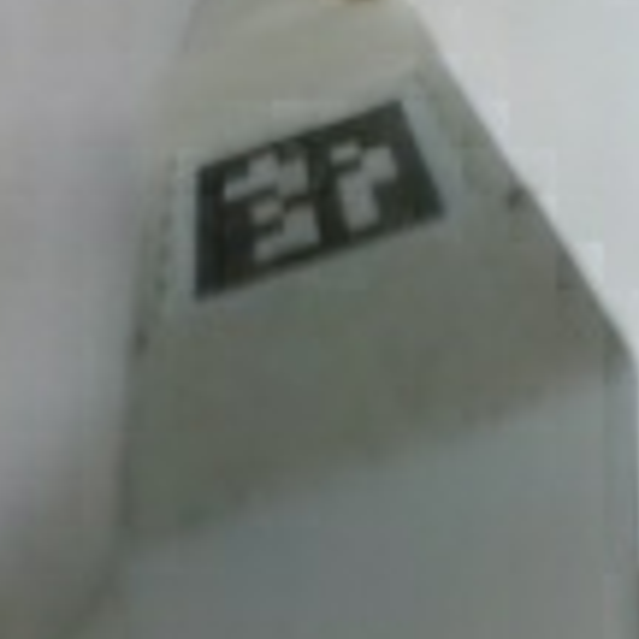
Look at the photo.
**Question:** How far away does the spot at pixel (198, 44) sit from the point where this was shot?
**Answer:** It's roughly 13.4 cm from the lens.

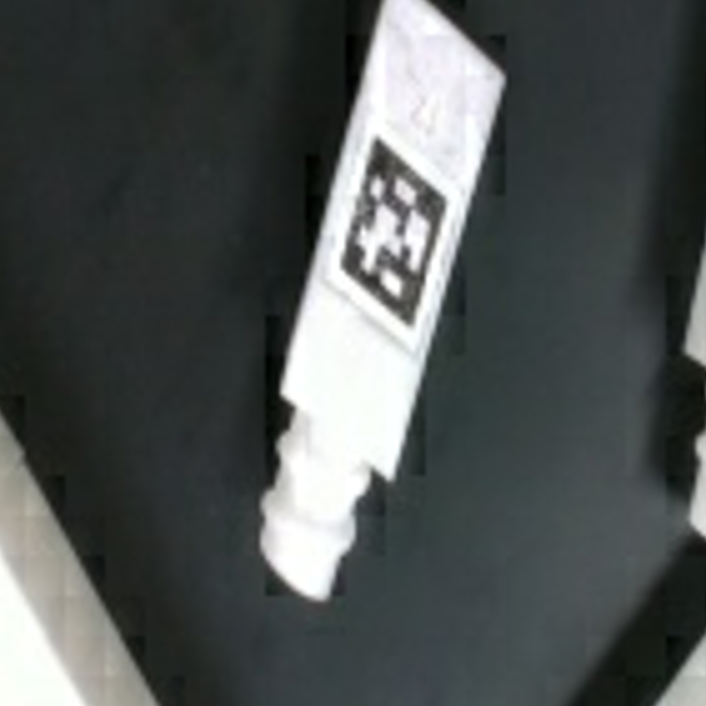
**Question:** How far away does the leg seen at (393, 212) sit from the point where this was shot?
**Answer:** It's roughly 18.6 cm from the lens.

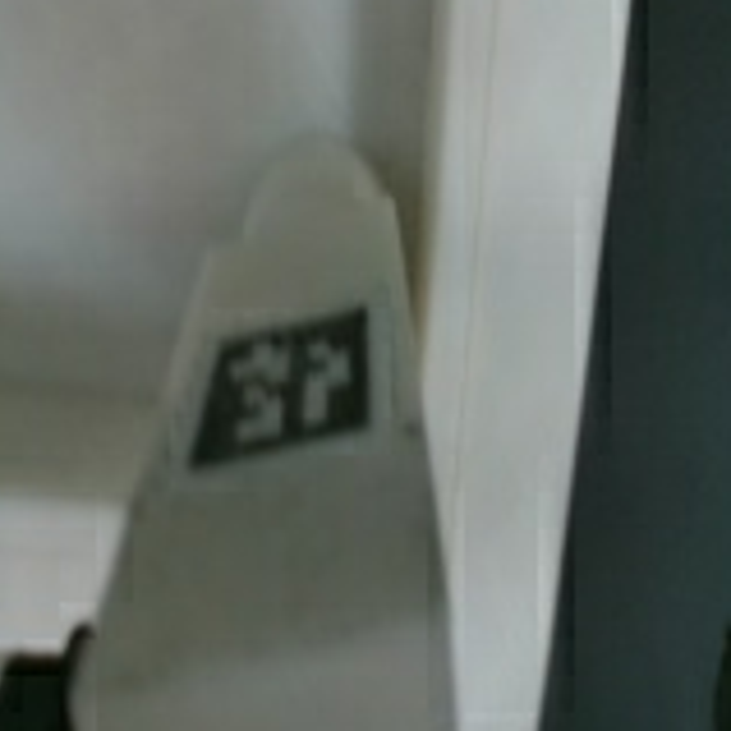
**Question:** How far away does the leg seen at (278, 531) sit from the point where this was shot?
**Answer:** It's roughly 7.0 cm from the lens.

